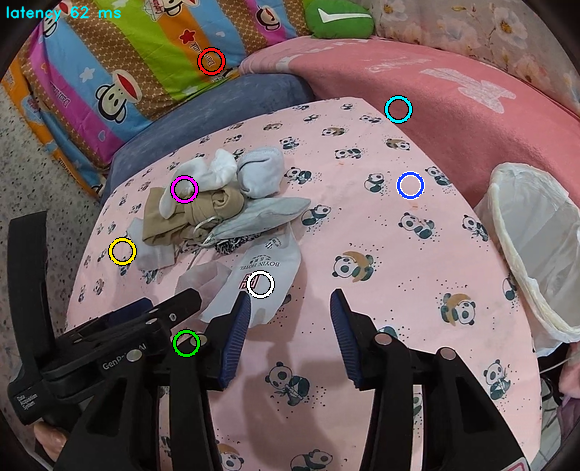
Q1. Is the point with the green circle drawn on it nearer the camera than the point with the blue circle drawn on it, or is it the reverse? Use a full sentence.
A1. The point with the green circle drawn on it, it seems.

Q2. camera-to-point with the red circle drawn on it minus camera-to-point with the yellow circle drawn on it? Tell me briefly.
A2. It's 37.6 centimeters farther away.

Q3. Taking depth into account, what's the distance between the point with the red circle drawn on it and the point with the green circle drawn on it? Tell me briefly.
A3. About 103.6 centimeters apart.

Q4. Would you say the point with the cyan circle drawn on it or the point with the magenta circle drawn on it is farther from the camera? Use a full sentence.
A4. The point with the cyan circle drawn on it, it's more distant.

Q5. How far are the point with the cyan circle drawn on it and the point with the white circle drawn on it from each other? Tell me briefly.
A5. They're about 46.2 centimeters apart.

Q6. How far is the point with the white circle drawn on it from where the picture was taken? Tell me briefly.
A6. Around 15.5 centimeters.

